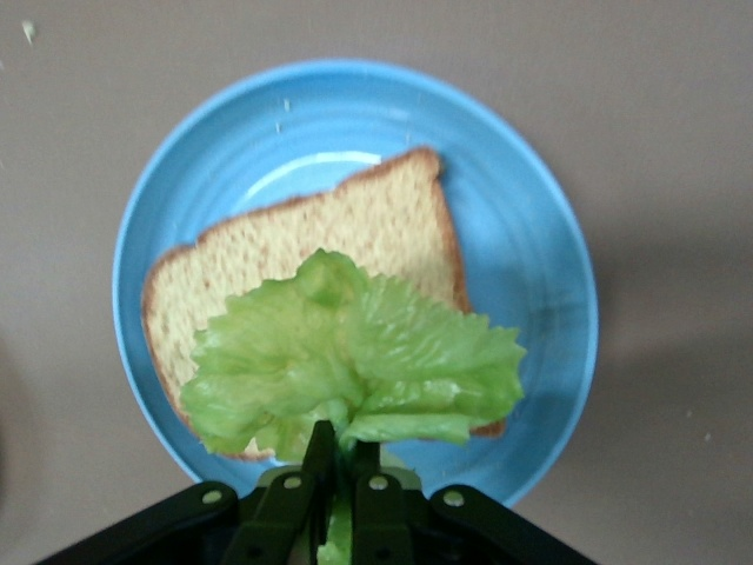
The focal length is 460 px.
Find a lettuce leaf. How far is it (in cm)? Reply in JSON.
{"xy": [338, 344], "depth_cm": 14.4}
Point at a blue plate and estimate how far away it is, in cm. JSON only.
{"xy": [284, 134], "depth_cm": 18.1}
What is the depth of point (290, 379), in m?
0.145
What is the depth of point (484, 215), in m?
0.175
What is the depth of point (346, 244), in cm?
18.0
